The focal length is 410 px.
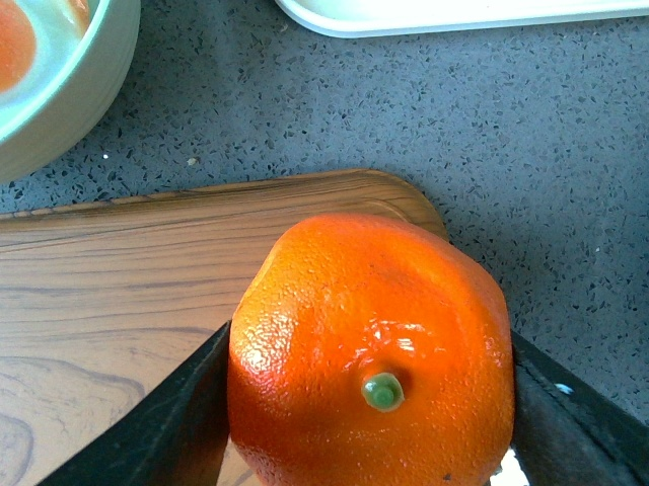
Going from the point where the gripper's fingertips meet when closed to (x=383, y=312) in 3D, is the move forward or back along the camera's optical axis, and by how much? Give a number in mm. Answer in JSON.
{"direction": "back", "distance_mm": 25}

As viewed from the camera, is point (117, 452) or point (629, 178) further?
point (629, 178)

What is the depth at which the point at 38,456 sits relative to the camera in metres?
0.13

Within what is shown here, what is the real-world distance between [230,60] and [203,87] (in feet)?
0.05

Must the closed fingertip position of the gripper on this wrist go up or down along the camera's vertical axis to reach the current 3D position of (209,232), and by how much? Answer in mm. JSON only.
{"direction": "up", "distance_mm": 27}

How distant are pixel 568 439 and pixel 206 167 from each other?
0.14 meters

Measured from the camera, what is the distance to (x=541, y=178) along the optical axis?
0.538ft

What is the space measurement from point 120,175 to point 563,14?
0.19 meters

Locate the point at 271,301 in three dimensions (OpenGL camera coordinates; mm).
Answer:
(-11, -10, -81)

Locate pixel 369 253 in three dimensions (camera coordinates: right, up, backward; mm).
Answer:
(9, -1, -82)

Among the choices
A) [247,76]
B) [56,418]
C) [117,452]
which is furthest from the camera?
[247,76]

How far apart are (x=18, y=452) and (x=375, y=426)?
12.0 centimetres

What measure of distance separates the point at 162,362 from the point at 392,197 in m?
0.10

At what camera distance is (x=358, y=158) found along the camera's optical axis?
0.16m

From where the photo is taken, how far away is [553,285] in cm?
16.0

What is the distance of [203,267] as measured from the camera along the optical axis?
137mm

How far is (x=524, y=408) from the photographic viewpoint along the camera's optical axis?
0.08 meters

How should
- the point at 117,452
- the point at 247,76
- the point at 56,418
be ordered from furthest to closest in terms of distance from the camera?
the point at 247,76 → the point at 56,418 → the point at 117,452

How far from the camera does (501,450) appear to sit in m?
0.08

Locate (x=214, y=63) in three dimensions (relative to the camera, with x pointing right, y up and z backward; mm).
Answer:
(-42, 72, -156)

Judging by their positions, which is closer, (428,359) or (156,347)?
(428,359)

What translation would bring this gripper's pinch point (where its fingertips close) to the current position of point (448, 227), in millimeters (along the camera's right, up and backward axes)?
(40, 30, -57)

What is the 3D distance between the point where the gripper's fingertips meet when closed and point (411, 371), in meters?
0.03

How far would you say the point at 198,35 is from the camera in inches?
6.17

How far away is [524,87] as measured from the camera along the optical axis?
16.8 centimetres

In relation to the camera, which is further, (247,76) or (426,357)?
(247,76)

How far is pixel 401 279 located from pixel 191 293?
83 mm
